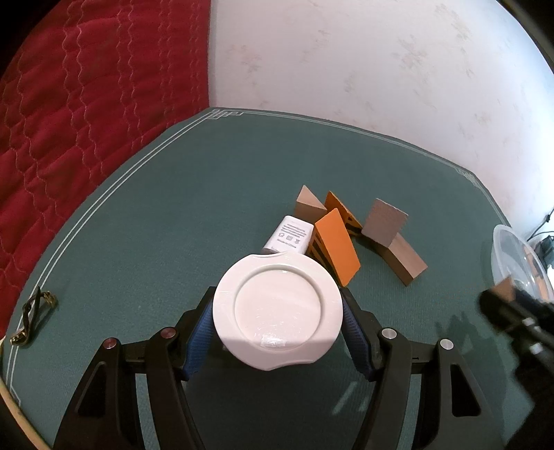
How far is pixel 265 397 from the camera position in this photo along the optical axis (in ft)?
0.335

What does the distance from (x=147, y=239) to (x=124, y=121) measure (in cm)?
23.9

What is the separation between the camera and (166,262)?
16.3cm

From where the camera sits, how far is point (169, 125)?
362mm

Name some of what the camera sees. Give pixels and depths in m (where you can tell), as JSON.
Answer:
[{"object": "pale wall", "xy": [381, 69], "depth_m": 0.344}, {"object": "small metal clip", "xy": [33, 317]}, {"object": "orange block", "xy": [338, 248], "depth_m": 0.159}, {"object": "red quilted cover", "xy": [76, 114]}, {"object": "white charger", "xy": [289, 237], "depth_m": 0.163}, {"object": "round white lid", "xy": [277, 306], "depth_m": 0.101}]

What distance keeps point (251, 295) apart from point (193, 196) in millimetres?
162

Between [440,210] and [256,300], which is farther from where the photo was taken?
[440,210]

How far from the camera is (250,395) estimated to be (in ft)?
0.335

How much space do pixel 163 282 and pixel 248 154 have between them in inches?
8.67

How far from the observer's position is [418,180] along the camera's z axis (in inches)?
11.79

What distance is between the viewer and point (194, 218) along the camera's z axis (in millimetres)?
200

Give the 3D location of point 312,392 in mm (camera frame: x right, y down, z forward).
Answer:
(22, 99, 105)

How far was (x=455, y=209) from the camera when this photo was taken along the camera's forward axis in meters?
0.257

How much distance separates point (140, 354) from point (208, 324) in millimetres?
37

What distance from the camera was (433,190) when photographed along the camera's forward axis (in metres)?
0.286

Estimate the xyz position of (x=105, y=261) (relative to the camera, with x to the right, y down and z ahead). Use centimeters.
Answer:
(-16.3, 2.5, 15.4)

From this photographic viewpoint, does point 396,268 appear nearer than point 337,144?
Yes
